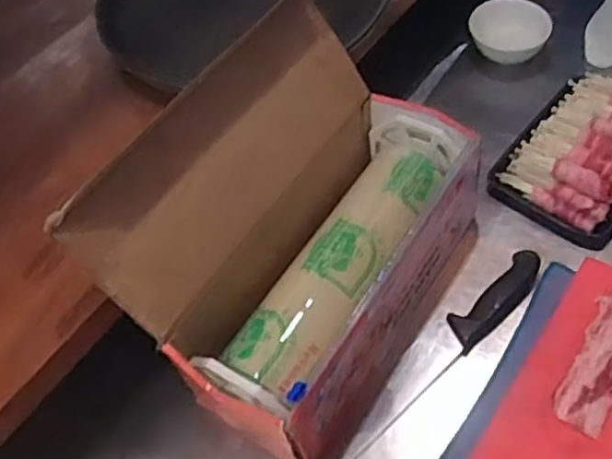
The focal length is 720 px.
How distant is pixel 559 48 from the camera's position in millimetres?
1065

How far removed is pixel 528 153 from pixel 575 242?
0.122 m

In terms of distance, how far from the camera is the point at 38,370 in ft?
2.221

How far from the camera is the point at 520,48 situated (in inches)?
38.67

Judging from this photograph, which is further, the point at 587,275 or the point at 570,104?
the point at 570,104

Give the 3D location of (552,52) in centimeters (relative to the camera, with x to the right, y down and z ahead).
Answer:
(37.5, -26.9, 106.0)

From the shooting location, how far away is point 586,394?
70.1 centimetres

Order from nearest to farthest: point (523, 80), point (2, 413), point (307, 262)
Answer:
point (2, 413), point (307, 262), point (523, 80)

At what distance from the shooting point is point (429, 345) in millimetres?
777

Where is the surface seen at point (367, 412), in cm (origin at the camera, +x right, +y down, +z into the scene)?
(6.5, 19.1, 75.8)

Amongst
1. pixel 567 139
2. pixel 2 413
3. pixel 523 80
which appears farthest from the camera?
pixel 523 80

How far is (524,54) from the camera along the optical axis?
0.978m

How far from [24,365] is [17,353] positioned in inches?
0.52

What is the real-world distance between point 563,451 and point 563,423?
0.026 m

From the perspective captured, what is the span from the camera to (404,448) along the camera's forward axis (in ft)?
2.408

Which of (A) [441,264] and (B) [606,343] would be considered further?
(A) [441,264]

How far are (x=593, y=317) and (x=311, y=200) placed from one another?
349 millimetres

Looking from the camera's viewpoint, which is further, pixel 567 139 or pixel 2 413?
pixel 567 139

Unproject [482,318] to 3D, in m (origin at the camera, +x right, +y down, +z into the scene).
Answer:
(0.195, 0.098, 0.786)

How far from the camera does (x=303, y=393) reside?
0.627m

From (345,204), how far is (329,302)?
201 millimetres

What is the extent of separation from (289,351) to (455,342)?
194 millimetres

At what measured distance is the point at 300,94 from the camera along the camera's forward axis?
79.5cm
